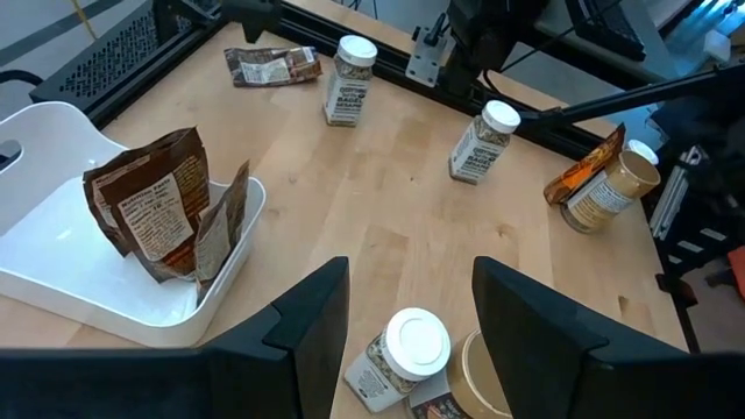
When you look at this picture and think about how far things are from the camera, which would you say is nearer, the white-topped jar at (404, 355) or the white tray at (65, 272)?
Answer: The white-topped jar is closer to the camera.
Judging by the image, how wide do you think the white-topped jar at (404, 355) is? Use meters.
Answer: Somewhere near 0.037 m.
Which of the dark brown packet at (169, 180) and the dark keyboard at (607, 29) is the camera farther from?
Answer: The dark keyboard, I'd say.
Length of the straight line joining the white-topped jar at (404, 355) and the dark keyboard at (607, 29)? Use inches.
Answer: Roughly 34.5 in.
